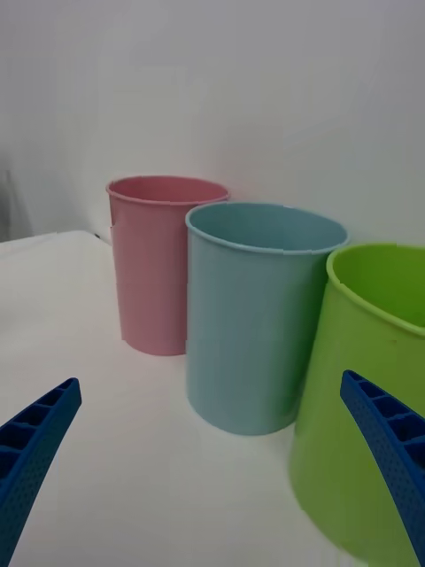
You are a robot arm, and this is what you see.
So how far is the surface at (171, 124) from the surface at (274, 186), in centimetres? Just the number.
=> 23
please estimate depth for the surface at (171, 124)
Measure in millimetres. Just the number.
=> 569
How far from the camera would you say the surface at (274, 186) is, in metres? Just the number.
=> 0.45
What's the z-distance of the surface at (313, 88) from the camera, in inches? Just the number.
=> 15
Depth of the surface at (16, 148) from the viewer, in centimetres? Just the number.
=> 121
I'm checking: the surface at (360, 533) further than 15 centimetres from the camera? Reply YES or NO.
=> YES
